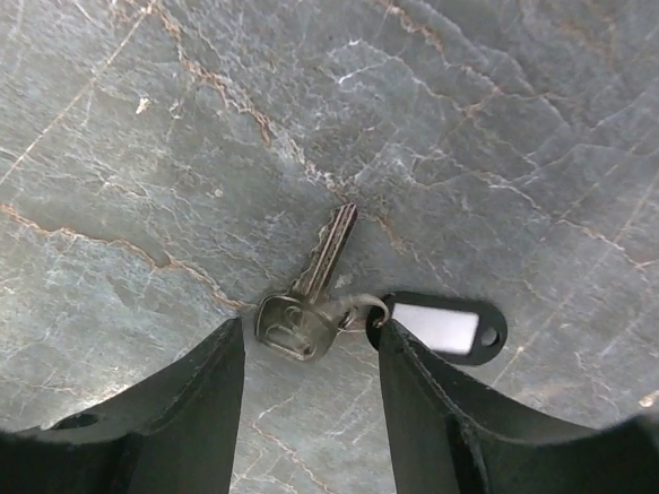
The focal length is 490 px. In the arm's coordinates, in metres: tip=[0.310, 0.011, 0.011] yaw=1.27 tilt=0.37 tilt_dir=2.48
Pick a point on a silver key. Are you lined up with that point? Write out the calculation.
Silver key: at (296, 317)
Spot straight below the gripper: (311, 326)
Offset right in the image ≈ -0.004 m
Offset up in the image ≈ 0.004 m
Image right, in the arm's axes = (cos(yaw), sin(yaw)) = (cos(1.27), sin(1.27)) = (0.296, 0.955)
Image up, in the arm's axes = (-sin(yaw), cos(yaw)) = (-0.955, 0.296)
Move = offset right * image right + offset up * image up = -0.004 * (0.296, 0.955) + 0.004 * (-0.955, 0.296) = (-0.005, -0.003) m
New position = tip + move = (0.310, 0.011) + (-0.005, -0.003) = (0.305, 0.008) m
Distance to move = sqrt((-0.005)^2 + (-0.003)^2) = 0.006 m
Lined up (within 0.02 m)? 0.006 < 0.02, so yes
